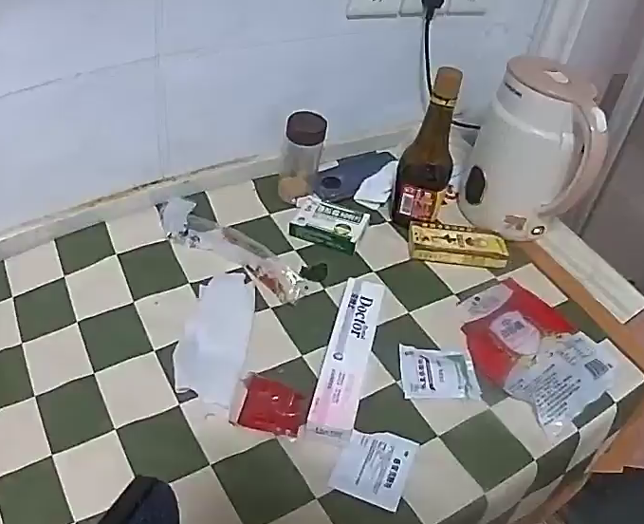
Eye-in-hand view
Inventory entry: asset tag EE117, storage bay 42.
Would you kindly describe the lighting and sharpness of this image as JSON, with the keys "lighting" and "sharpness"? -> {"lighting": "fairly even indoor light", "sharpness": "slightly soft, with most objects still recognisable"}
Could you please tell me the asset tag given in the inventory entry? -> The asset tag given in the entry is EE117.
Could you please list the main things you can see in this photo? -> I can see an electric kettle, a brown bottle, a jar with a dark lid, several small boxes, some plastic packets and white tissues on a checked surface.
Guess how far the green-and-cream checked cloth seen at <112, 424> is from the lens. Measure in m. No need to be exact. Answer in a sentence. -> That's 0.56 meters.
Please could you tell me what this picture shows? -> The picture shows a checked tabletop against a pale wall, with packets and boxes scattered across it and household items gathered towards the back.
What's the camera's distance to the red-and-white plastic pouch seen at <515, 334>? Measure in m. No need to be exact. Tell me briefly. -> About 0.69 meters from the camera.
